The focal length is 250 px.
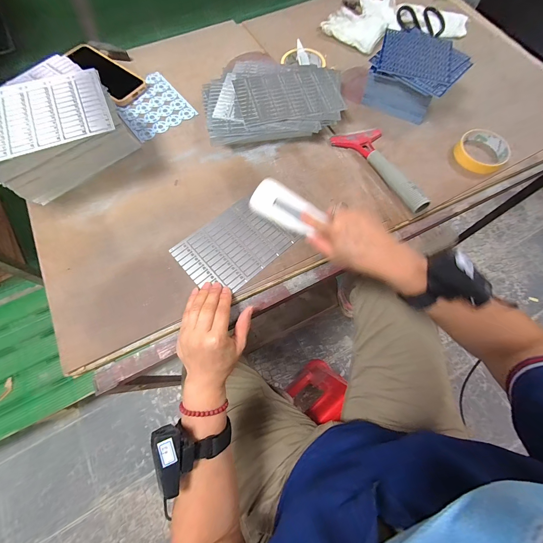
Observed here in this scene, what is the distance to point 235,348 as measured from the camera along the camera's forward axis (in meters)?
0.34

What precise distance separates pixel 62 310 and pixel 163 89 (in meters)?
0.47

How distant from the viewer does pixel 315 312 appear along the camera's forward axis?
90.4cm

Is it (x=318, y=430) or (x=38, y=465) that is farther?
(x=38, y=465)

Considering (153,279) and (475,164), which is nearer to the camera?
(153,279)

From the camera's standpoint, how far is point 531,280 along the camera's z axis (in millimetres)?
1204

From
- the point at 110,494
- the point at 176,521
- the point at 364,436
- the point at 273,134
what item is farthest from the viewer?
the point at 110,494

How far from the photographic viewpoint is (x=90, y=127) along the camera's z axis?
34.8 cm

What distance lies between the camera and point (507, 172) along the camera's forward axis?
1.539 ft

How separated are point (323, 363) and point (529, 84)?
3.277ft

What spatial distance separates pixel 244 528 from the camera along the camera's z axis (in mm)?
408

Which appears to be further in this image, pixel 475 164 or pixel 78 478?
pixel 78 478

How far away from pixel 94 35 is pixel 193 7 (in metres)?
0.30

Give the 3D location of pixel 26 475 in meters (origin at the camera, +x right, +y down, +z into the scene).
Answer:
(-0.917, 0.765, 0.956)

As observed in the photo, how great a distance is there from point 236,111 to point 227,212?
0.19 metres

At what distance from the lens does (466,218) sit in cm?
130.8

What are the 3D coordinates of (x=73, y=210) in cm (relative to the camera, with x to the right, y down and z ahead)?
(-32.8, -10.1, 42.2)

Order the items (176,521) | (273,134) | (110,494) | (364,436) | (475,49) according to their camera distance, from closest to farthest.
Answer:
(176,521), (364,436), (273,134), (475,49), (110,494)

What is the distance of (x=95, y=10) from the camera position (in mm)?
731

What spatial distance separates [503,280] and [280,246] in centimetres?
136.6

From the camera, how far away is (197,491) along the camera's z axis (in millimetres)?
310

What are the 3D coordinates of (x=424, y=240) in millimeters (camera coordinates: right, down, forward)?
(618, -125, 1031)

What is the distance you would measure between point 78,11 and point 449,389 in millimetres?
1288
